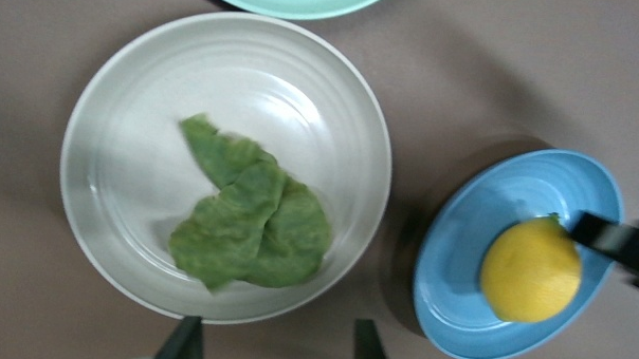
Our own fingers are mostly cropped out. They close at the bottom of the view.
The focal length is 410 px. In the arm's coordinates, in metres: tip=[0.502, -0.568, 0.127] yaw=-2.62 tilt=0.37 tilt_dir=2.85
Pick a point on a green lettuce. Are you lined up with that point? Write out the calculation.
Green lettuce: at (249, 224)
Spot straight below the gripper: (242, 234)
Offset right in the picture ≈ 0.005 m
Offset up in the picture ≈ 0.006 m
Picture right, in the arm's axes = (cos(yaw), sin(yaw)) = (cos(-2.62), sin(-2.62)) = (-0.867, -0.498)
Picture up, in the arm's axes = (-sin(yaw), cos(yaw)) = (0.498, -0.867)
Move = offset right × picture right + offset up × picture up = 0.005 × (-0.867, -0.498) + 0.006 × (0.498, -0.867) = (-0.001, -0.008) m
New position = tip + move = (0.502, -0.568) + (-0.001, -0.008) = (0.501, -0.576) m
Distance to move = √((-0.001)² + (-0.008)²) = 0.008 m
Lined up (within 0.02 m)? 0.008 < 0.02, so yes
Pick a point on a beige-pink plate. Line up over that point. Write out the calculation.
Beige-pink plate: at (122, 139)
Spot straight below the gripper: (242, 234)
Offset right in the picture ≈ -0.064 m
Offset up in the picture ≈ 0.066 m
Picture right, in the arm's axes = (cos(yaw), sin(yaw)) = (cos(-2.62), sin(-2.62)) = (-0.867, -0.498)
Picture up, in the arm's axes = (-sin(yaw), cos(yaw)) = (0.498, -0.867)
Move = offset right × picture right + offset up × picture up = -0.064 × (-0.867, -0.498) + 0.066 × (0.498, -0.867) = (0.088, -0.025) m
New position = tip + move = (0.502, -0.568) + (0.088, -0.025) = (0.590, -0.593) m
Distance to move = √(0.088² + (-0.025)²) = 0.091 m
Lined up before the move (within 0.02 m)? 0.091 ≥ 0.02, so no
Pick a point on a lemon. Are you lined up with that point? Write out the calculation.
Lemon: at (530, 268)
Spot straight below the gripper: (242, 234)
Offset right in the picture ≈ 0.202 m
Offset up in the picture ≈ -0.041 m
Picture right, in the arm's axes = (cos(yaw), sin(yaw)) = (cos(-2.62), sin(-2.62)) = (-0.867, -0.498)
Picture up, in the arm's axes = (-sin(yaw), cos(yaw)) = (0.498, -0.867)
Move = offset right × picture right + offset up × picture up = 0.202 × (-0.867, -0.498) + (-0.041) × (0.498, -0.867) = (-0.196, -0.065) m
New position = tip + move = (0.502, -0.568) + (-0.196, -0.065) = (0.306, -0.633) m
Distance to move = √((-0.196)² + (-0.065)²) = 0.206 m
Lined up (within 0.02 m)? 0.206 ≥ 0.02, so no
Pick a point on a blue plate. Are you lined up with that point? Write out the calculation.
Blue plate: at (470, 266)
Spot straight below the gripper: (242, 234)
Offset right in the picture ≈ 0.185 m
Offset up in the picture ≈ -0.060 m
Picture right, in the arm's axes = (cos(yaw), sin(yaw)) = (cos(-2.62), sin(-2.62)) = (-0.867, -0.498)
Picture up, in the arm's axes = (-sin(yaw), cos(yaw)) = (0.498, -0.867)
Move = offset right × picture right + offset up × picture up = 0.185 × (-0.867, -0.498) + (-0.060) × (0.498, -0.867) = (-0.190, -0.040) m
New position = tip + move = (0.502, -0.568) + (-0.190, -0.040) = (0.312, -0.608) m
Distance to move = √((-0.190)² + (-0.040)²) = 0.194 m
Lined up (within 0.02 m)? 0.194 ≥ 0.02, so no
